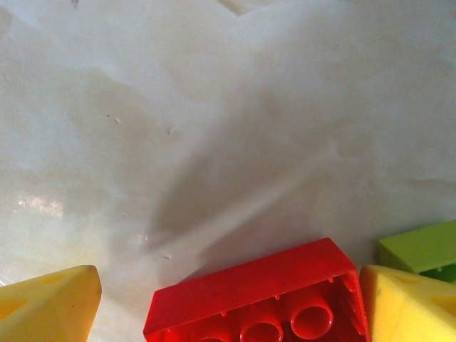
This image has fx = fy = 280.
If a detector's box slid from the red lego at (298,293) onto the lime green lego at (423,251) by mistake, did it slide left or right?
right

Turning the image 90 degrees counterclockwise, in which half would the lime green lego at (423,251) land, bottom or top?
top

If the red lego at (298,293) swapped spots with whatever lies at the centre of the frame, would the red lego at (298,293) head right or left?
left

